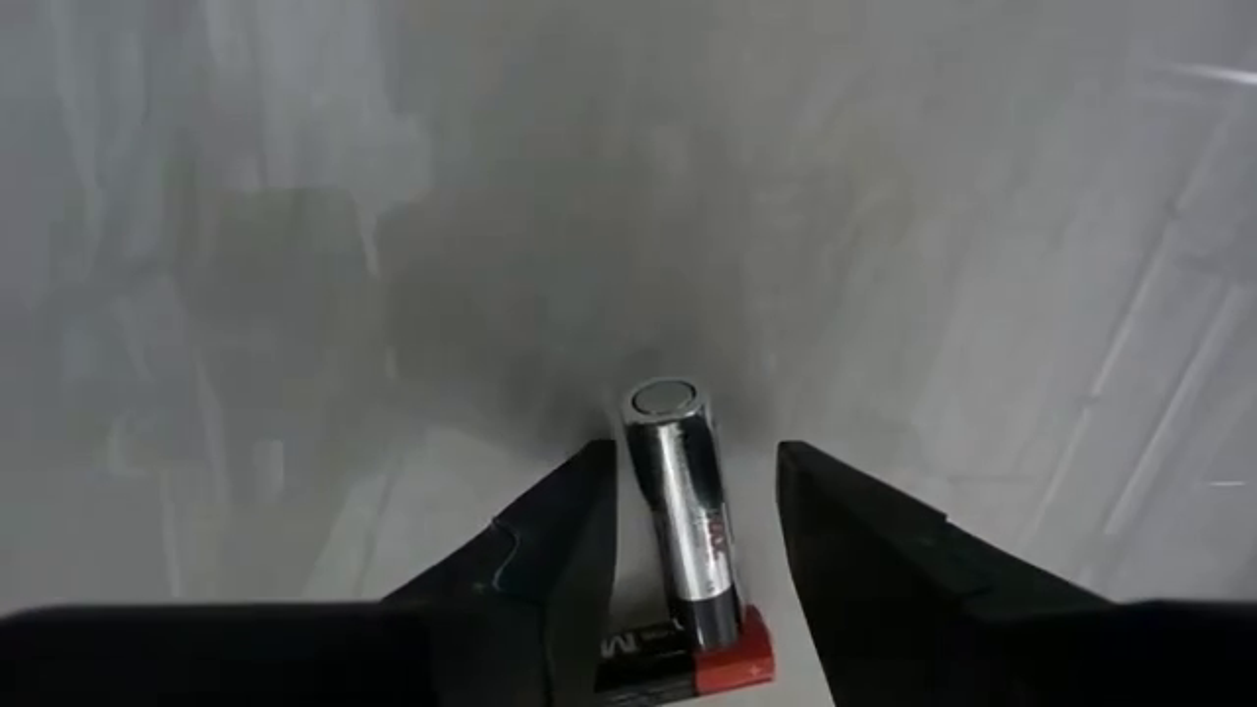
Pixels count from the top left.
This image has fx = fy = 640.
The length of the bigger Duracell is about 4.9 cm.
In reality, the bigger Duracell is 1.2 cm wide.
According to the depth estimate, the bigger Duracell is 9.8 cm from the camera.
